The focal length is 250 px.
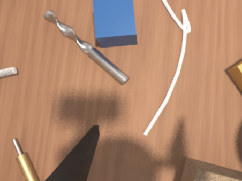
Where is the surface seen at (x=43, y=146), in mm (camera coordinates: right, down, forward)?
(-79, 57, 280)

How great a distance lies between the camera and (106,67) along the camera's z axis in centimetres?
26.9

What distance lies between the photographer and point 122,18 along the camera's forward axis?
0.24 m

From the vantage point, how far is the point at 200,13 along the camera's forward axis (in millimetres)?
274

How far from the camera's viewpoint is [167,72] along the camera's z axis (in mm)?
273

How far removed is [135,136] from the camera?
0.892ft

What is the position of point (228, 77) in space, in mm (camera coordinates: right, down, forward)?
(121, -14, 266)

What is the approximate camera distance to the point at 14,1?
0.967 feet

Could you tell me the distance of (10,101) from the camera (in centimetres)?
28.7

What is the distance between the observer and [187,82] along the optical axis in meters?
0.27

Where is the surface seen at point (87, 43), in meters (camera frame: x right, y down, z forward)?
(-0.035, -0.051, 0.277)

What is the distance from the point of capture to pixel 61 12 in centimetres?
28.9
